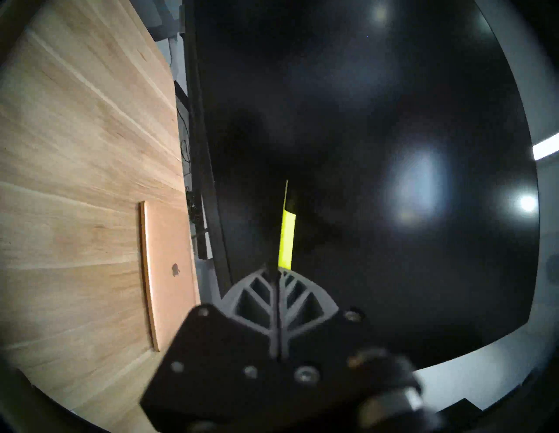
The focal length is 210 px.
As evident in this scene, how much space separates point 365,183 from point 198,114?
166 mm

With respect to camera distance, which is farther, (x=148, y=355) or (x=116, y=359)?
(x=148, y=355)

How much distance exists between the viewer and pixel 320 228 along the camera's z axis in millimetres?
189

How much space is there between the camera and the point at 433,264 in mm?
180

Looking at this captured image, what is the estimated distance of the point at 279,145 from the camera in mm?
188

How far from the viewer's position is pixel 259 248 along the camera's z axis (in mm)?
195

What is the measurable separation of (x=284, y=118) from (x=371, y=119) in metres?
0.08

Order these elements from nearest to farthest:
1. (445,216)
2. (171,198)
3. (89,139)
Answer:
(445,216) → (89,139) → (171,198)

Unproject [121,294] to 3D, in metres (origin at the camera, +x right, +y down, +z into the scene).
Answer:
(-0.258, 0.139, 0.318)

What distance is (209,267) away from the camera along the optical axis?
4.110ft

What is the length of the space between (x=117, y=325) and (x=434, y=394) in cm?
203.0

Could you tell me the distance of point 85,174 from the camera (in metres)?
0.28

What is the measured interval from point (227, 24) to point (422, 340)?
372 millimetres

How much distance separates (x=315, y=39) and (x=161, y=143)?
1.603 feet

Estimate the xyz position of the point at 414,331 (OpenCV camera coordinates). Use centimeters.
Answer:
(13.5, 11.7, 18.3)

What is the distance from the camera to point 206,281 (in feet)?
4.01

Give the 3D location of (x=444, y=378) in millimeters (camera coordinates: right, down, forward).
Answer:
(1260, 1259, 1213)

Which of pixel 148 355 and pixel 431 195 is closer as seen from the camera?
pixel 431 195

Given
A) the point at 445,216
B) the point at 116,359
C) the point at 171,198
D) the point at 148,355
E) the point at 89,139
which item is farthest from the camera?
the point at 171,198

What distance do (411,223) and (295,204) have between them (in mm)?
105

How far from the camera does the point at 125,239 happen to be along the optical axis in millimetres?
352

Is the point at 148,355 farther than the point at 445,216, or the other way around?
the point at 148,355

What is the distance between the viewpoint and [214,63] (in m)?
0.19
